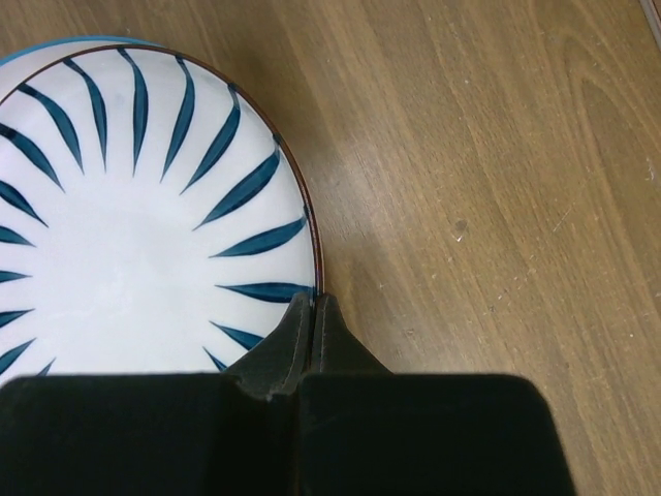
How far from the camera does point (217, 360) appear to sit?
0.185 meters

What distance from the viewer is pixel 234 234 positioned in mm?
180

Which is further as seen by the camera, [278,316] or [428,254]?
[428,254]

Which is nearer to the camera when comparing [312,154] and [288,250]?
[288,250]

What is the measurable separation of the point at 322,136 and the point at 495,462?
19.7 centimetres

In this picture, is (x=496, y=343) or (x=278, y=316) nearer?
(x=278, y=316)

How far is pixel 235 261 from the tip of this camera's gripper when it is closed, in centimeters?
5.1

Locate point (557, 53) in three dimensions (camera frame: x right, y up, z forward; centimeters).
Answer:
(11.6, 10.2, 20.7)

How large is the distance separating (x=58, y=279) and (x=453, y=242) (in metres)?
0.200

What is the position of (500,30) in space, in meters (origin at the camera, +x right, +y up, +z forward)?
(0.087, 0.114, 0.208)

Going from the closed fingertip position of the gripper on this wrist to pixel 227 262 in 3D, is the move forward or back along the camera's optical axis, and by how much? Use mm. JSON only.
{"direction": "forward", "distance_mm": 34}

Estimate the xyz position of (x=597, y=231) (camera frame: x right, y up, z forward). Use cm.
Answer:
(13.5, 0.9, 20.6)

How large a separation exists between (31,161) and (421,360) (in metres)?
0.218

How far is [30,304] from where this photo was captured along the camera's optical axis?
19.9cm

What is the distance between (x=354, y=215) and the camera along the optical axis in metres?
0.210

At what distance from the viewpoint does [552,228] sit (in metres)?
0.207

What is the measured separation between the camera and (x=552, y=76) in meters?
0.207

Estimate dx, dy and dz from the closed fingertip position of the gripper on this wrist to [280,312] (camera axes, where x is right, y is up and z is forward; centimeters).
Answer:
(-1.7, -0.7, 2.4)

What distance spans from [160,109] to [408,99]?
0.397ft

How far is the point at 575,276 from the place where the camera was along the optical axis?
20.6 cm

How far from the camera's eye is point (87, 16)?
0.710 feet

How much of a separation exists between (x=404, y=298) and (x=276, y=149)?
0.098 metres

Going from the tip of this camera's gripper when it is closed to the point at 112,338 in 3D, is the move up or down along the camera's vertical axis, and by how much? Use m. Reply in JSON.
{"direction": "down", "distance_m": 0.024}

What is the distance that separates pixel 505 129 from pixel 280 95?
0.118 m

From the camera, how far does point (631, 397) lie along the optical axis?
0.672ft
